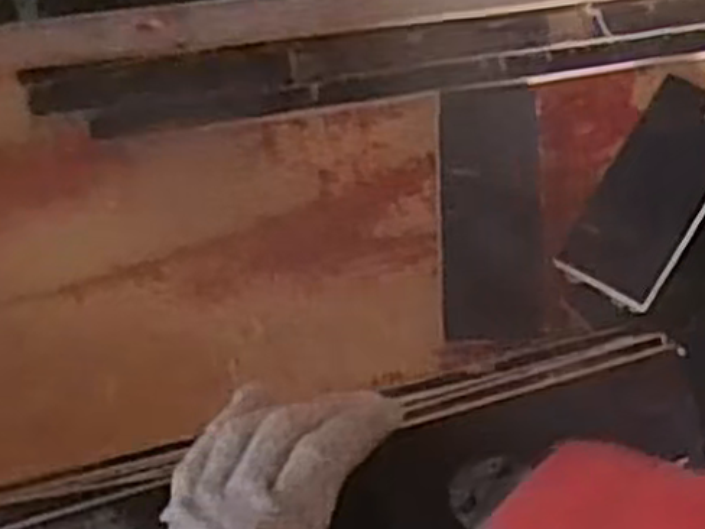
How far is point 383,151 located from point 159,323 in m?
0.162

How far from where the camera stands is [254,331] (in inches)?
25.68

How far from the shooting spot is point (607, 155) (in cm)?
64.6

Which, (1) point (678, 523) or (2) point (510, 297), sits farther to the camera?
(2) point (510, 297)

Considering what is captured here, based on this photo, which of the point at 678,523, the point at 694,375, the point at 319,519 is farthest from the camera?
the point at 694,375

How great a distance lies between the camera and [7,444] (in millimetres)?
644

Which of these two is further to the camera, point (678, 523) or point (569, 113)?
point (569, 113)

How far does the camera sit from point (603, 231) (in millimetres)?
637

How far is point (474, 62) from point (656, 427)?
268mm

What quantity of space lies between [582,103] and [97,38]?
282 mm

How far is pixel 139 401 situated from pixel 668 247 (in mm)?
314

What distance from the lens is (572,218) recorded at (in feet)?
2.098

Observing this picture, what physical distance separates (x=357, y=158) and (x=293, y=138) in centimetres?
3.9

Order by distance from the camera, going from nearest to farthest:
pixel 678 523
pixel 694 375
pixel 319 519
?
1. pixel 678 523
2. pixel 319 519
3. pixel 694 375

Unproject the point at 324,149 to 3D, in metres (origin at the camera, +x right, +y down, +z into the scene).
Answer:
(-0.016, -0.068, 0.665)

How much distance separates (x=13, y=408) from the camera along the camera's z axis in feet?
2.112

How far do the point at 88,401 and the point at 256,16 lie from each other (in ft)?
0.773

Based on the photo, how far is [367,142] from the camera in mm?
665

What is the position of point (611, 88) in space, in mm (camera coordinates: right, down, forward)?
(156, -106, 651)

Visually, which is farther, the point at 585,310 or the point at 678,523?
the point at 585,310

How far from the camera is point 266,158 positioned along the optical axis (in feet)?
2.169

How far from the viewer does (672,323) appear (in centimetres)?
61.8

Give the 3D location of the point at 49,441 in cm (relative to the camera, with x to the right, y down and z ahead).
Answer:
(-16.5, 9.7, 64.4)
